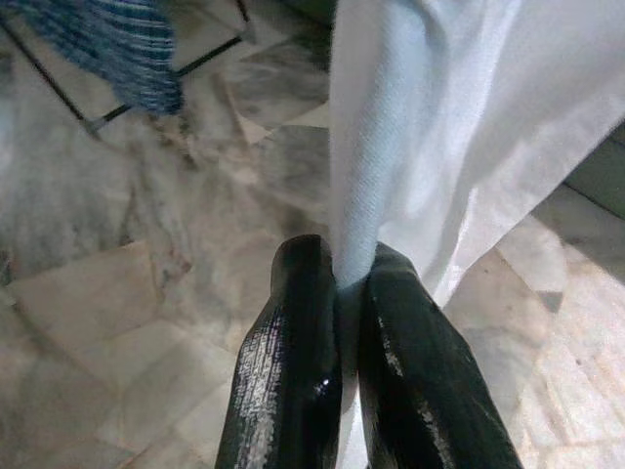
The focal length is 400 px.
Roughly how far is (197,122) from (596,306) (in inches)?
39.88

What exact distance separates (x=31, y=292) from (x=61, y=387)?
0.696ft

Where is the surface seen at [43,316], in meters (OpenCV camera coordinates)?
(-0.566, 0.169, 0.818)

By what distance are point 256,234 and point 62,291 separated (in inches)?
16.78

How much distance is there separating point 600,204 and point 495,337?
15.81 inches

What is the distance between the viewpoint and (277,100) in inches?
41.25

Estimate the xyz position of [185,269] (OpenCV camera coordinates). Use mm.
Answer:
(-279, 74, 846)

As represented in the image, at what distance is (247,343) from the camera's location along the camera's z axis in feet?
0.206

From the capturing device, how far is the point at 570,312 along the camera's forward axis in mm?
818

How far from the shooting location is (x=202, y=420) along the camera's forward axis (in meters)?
0.725

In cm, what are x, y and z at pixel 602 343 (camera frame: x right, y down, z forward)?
(57.7, 21.9, 79.1)

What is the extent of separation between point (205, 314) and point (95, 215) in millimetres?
357

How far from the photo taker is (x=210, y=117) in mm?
1025

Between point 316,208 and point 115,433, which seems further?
point 316,208

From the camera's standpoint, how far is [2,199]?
91.1 cm

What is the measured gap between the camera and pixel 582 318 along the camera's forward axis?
81.3 cm

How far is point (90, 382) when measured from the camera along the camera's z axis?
30.52 inches

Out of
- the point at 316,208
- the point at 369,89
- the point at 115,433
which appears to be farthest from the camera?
the point at 316,208

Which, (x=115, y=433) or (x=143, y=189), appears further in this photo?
(x=143, y=189)

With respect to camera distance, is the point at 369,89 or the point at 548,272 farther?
the point at 548,272

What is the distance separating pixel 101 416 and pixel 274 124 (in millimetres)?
745

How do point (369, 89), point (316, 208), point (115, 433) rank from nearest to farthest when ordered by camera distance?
point (369, 89) < point (115, 433) < point (316, 208)

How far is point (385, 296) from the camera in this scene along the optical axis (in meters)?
0.064
